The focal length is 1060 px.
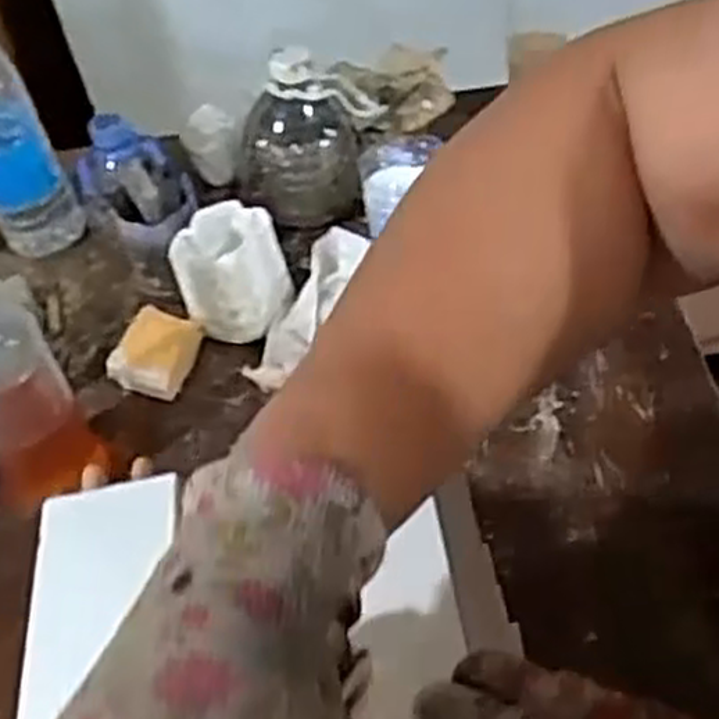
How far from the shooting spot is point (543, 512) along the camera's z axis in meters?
0.63

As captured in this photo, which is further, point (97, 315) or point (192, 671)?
point (97, 315)

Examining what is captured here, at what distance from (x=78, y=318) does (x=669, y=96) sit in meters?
0.59

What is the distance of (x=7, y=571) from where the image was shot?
663 mm

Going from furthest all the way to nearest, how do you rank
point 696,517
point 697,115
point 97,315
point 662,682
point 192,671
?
point 97,315 → point 696,517 → point 662,682 → point 697,115 → point 192,671

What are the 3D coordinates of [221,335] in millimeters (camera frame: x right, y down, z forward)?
(-97, -15, 781)

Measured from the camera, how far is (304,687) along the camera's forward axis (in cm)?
20.6

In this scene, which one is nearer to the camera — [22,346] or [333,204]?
[22,346]

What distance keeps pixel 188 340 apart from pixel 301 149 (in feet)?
0.64

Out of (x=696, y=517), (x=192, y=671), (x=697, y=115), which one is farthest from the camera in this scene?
(x=696, y=517)

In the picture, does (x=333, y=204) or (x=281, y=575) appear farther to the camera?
(x=333, y=204)

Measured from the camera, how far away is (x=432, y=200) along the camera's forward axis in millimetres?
324

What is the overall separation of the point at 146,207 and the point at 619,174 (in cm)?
54.5

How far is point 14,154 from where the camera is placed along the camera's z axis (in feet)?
2.75

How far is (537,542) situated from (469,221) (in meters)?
0.34

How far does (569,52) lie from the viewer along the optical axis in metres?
0.36

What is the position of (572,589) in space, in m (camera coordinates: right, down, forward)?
(0.121, 0.130, 0.583)

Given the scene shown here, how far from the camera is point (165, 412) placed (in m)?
0.74

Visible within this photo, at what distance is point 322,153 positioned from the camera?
2.692ft

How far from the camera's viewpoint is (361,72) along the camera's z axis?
0.86 metres

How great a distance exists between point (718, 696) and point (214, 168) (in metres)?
0.59

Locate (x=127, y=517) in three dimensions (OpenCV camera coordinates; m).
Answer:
(-0.093, 0.064, 0.436)

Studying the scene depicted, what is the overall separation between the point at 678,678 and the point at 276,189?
0.47 m
